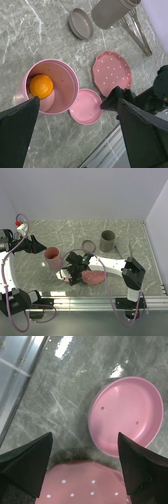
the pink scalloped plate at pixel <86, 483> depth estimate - 23.7cm.
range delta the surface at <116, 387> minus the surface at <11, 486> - 11.0cm.
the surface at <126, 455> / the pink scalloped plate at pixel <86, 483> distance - 15.2cm.
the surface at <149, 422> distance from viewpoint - 20.8cm.
